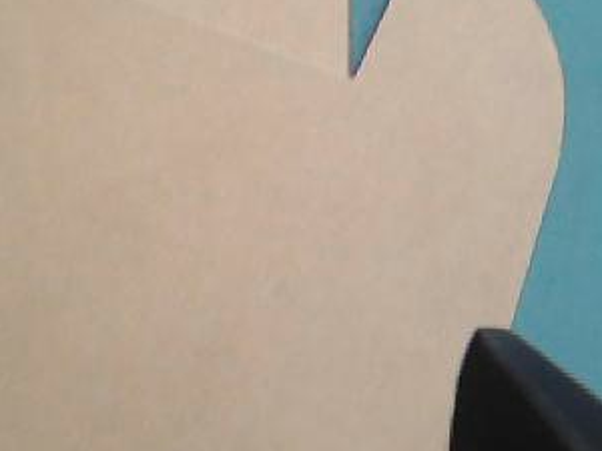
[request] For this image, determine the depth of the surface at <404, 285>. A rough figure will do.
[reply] 44 centimetres.
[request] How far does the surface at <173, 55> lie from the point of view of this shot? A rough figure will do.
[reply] 45 centimetres.
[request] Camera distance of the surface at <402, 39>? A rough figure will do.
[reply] 47 centimetres.
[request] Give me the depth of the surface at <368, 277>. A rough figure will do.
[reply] 44 centimetres.
